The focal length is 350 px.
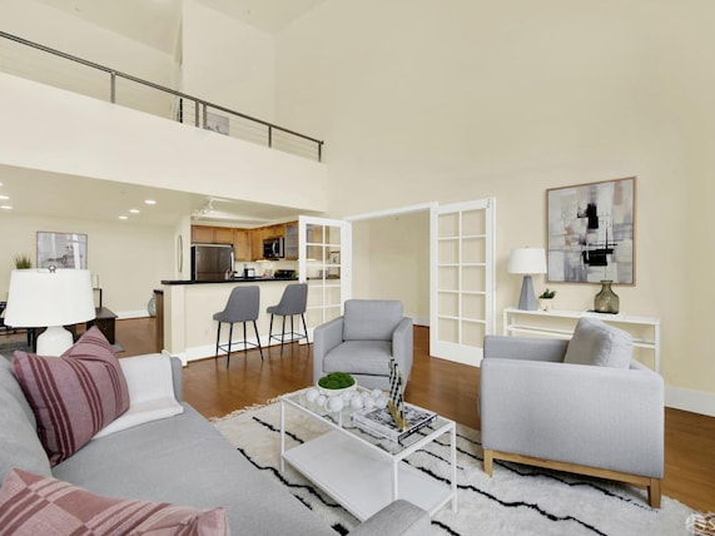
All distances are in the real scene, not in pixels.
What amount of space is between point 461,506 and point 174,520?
1.56 meters

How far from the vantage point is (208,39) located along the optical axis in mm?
6133

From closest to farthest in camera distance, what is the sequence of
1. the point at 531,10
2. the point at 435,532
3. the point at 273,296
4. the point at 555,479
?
1. the point at 435,532
2. the point at 555,479
3. the point at 531,10
4. the point at 273,296

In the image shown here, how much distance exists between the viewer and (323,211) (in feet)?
19.6

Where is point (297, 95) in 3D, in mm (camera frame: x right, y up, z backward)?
(-1111, 3219, -6617)

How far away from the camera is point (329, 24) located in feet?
19.5

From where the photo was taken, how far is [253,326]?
504cm

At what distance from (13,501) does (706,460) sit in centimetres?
314

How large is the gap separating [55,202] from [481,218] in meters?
5.97

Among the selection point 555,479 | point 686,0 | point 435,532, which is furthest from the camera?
point 686,0

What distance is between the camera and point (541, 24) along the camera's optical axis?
3496 mm

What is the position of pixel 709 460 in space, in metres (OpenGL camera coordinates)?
(2.12, -1.16, -2.05)

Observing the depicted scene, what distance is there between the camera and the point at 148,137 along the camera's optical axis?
4083 mm

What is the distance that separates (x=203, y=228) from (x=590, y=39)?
7133 millimetres

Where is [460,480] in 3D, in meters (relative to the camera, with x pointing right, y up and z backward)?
(0.56, -1.15, -1.88)

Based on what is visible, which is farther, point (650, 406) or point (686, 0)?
point (686, 0)

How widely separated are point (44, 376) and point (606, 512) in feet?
8.11

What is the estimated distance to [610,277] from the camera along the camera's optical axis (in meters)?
3.11

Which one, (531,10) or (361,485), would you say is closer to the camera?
(361,485)

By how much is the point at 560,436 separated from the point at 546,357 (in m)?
0.70

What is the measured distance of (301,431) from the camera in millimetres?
2420

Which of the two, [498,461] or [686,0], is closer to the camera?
[498,461]

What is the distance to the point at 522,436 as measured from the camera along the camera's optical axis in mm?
1823
